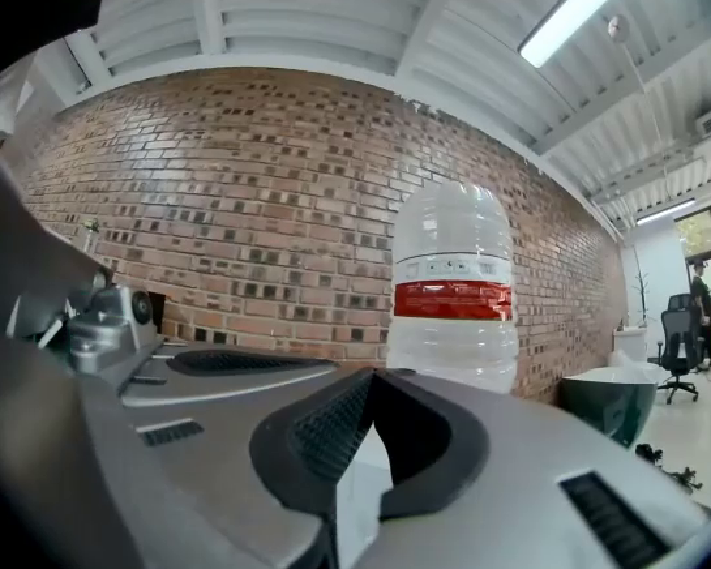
Guess how far the bottle at (453,306) is from the lens.
=> The camera is separated from the bottle at (453,306) by 9.7 inches.
Could you estimate how far the spot at (227,291) is from the camera?
=> The camera sees the spot at (227,291) at a depth of 24.2 inches.
Depth of the spot at (534,226) from the viewer?
=> Measured from the camera, the spot at (534,226) is 39.2 inches away.
Say whether the spot at (440,119) is located less than 90 inches from the camera that shot this.
=> Yes.
Find the real distance, not the image one, between the bottle at (453,306) and the spot at (255,312).
=> The distance separating the bottle at (453,306) and the spot at (255,312) is roughly 23.8 inches.
Find the real distance, not the image one, between the spot at (296,225) and the spot at (534,347).
=> The distance separating the spot at (296,225) and the spot at (534,347) is roughly 54.8 inches.
how far away is the spot at (296,225) from the camera in this shot
=> The distance from the camera to the spot at (296,225) is 27.0 inches.
distance camera the spot at (534,347)
=> The photo places the spot at (534,347) at a depth of 33.9 inches.
